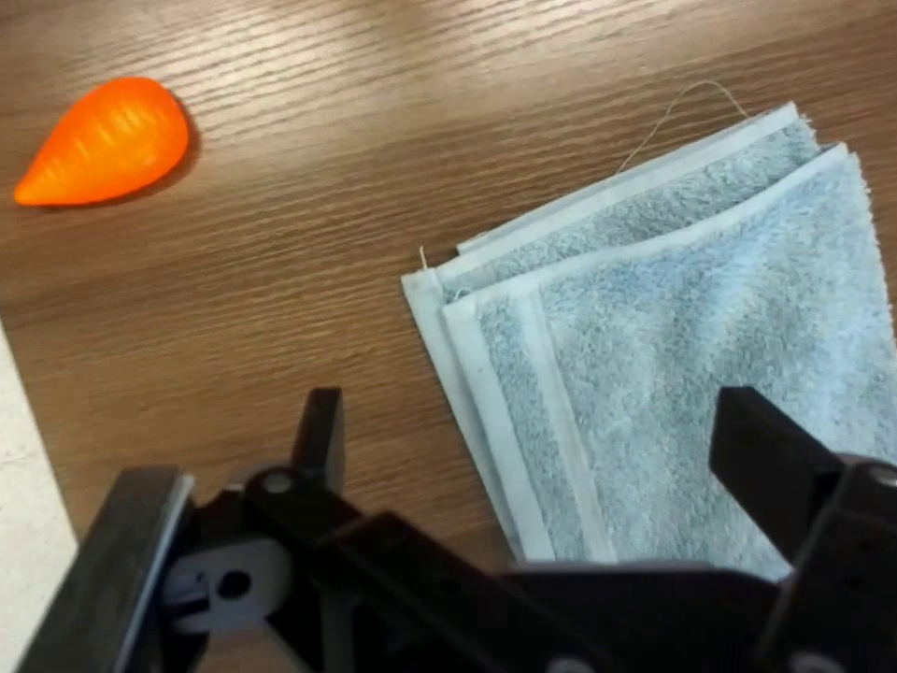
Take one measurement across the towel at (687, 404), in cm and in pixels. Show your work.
Actual span ≈ 17.6 cm
Edge pixels: (497, 473), (893, 330)
Span in pixels = √((893 − 497)² + (473 − 330)²) = 421 px
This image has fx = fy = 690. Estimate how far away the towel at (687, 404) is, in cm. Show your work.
Distance = focal length × actual span ÷ span in pixels = 690 × 17.6 ÷ 421 = 28.8 cm
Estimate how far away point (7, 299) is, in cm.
28.9
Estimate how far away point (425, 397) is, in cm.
29.7
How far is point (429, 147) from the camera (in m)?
0.28
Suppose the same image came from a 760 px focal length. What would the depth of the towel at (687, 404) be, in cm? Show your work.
Distance = focal length × actual span ÷ span in pixels = 760 × 17.6 ÷ 421 = 31.8 cm
